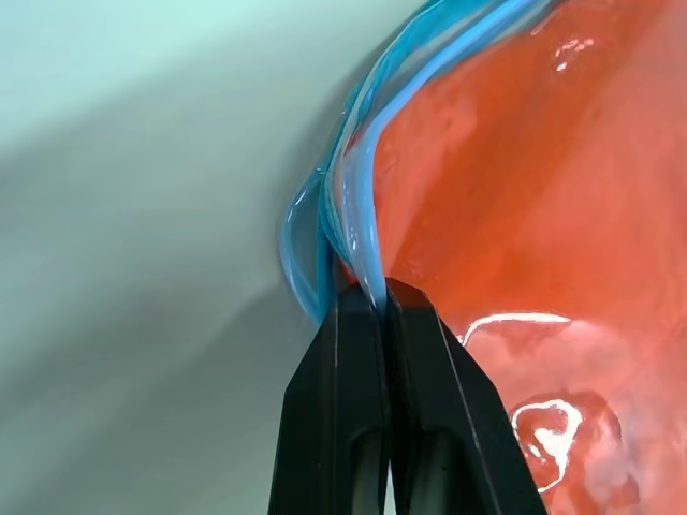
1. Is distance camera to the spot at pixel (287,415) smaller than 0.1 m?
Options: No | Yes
Yes
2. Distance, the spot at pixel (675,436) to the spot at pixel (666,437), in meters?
0.003 m
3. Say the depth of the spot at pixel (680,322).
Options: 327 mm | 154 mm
154 mm
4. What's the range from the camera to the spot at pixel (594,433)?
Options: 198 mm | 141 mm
141 mm
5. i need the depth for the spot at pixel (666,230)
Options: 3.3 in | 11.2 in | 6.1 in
6.1 in
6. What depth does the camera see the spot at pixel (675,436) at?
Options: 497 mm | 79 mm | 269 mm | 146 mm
146 mm
